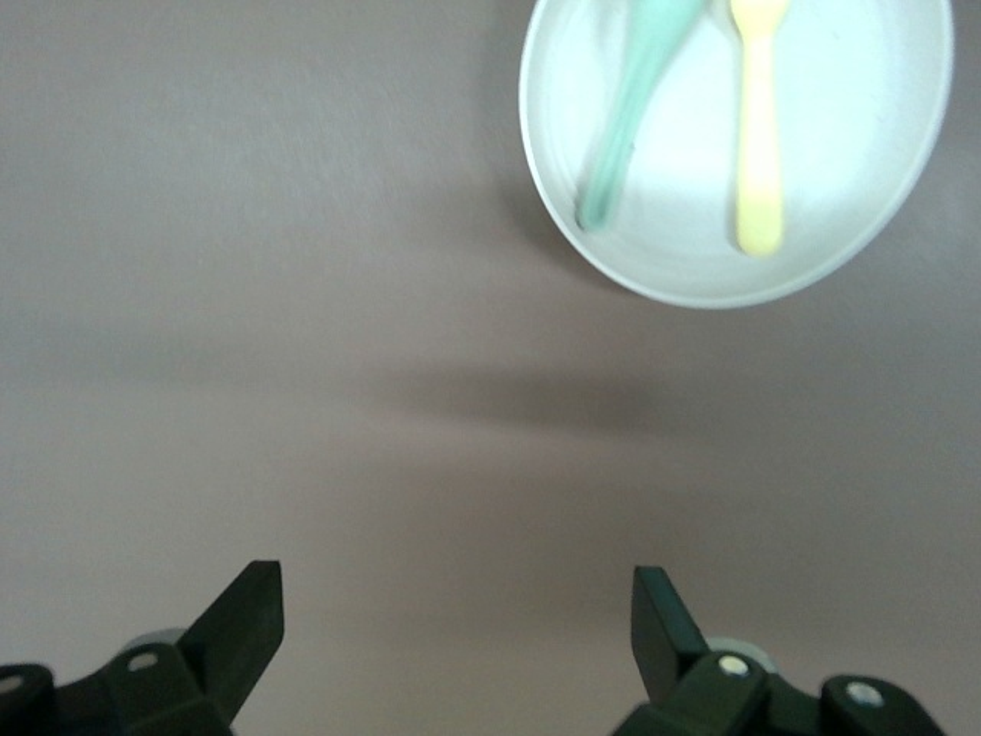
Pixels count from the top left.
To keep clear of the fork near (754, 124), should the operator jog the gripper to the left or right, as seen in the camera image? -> left
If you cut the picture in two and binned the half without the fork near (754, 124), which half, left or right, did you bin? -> left
